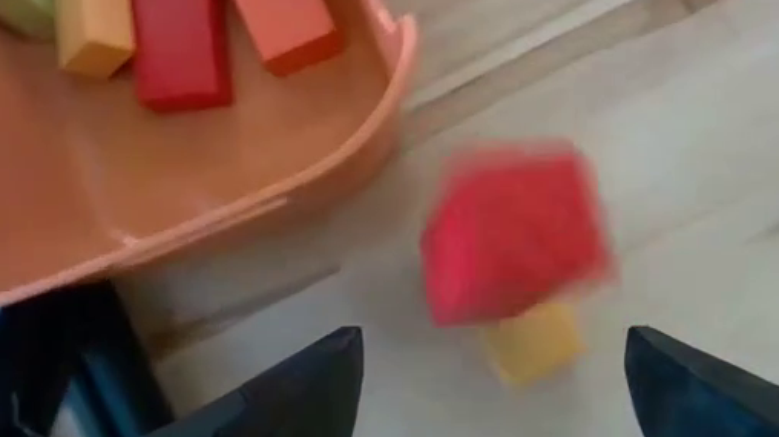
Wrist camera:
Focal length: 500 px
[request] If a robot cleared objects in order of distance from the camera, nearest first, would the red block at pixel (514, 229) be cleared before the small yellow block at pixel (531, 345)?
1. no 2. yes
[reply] 2
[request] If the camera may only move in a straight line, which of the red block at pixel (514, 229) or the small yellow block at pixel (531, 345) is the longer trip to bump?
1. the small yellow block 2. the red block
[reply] 1
